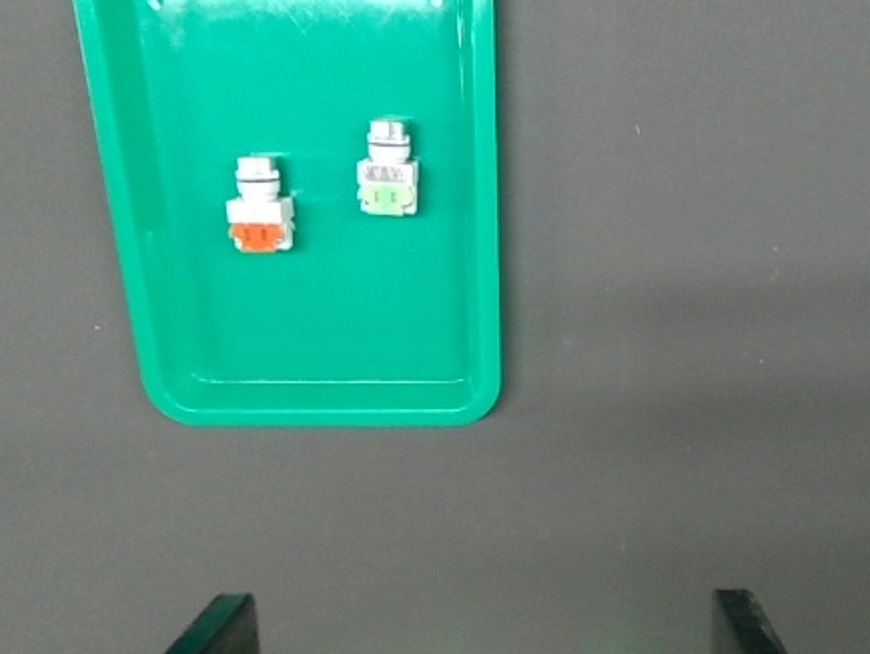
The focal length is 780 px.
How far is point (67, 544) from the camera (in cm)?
65.0
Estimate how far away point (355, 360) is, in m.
0.59
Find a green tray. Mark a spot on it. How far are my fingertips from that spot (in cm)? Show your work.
Where the fingertips would meet: at (488, 643), depth ≈ 16.4 cm
Green tray: at (231, 41), depth ≈ 51.8 cm
Forward = object depth − fingertip depth = 51.8 − 16.4 = 35.4 cm
Right of the fingertips ≈ -19.5 cm
Down from the fingertips ≈ -26.9 cm
Total distance = √(forward² + right² + down²) = √(35.4² + (-19.5)² + (-26.9)²) = 48.5 cm
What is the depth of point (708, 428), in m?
0.61
